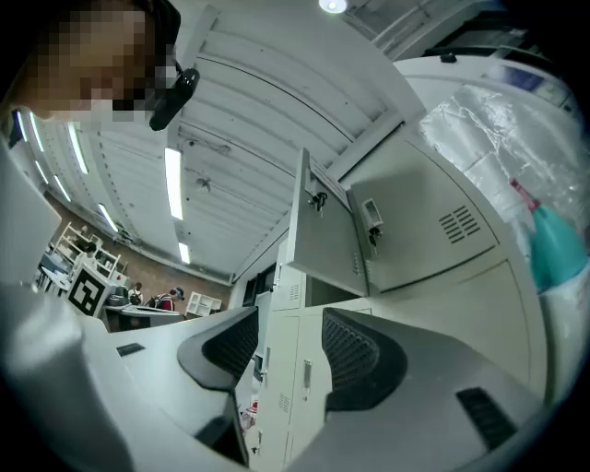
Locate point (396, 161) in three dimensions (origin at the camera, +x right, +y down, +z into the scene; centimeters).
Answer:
(81.5, -60.8, 83.7)

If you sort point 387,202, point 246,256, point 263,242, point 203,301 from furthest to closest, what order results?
1. point 203,301
2. point 246,256
3. point 263,242
4. point 387,202

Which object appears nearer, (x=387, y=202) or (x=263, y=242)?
(x=387, y=202)

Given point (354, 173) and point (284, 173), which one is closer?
point (354, 173)

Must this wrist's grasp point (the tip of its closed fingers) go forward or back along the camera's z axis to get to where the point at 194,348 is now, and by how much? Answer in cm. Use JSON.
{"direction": "back", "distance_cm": 6.4}

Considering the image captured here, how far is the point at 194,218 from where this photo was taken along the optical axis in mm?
2390

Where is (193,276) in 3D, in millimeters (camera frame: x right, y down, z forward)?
(-3433, 1242, 4248)

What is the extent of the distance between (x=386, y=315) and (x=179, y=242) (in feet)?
11.709

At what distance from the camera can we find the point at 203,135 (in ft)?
3.966

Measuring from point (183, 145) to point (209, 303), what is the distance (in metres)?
4.446

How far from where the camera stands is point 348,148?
49.97 inches

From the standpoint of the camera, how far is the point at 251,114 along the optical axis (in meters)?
1.077

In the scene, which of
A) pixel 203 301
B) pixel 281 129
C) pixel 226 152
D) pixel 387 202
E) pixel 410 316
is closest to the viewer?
pixel 410 316

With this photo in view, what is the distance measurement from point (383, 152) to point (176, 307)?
19.351 feet

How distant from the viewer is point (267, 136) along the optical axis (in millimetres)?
1267

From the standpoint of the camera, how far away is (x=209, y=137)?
124.4 cm

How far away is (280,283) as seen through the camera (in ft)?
2.399

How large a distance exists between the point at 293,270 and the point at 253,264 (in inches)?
107.25

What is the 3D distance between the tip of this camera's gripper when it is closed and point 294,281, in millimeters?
530

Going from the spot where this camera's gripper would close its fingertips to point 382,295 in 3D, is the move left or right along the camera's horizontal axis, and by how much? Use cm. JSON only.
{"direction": "right", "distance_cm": 21.2}

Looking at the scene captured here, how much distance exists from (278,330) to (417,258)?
588 mm

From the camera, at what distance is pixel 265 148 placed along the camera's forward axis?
1377 millimetres

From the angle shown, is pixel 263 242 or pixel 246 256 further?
pixel 246 256

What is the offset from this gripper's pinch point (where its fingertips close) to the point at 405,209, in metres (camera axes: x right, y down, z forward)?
(0.296, -0.132, 0.184)

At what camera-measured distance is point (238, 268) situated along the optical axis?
166.17 inches

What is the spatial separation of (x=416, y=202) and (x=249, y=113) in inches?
62.32

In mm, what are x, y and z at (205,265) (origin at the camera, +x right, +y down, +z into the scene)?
(-2960, 870, 4345)
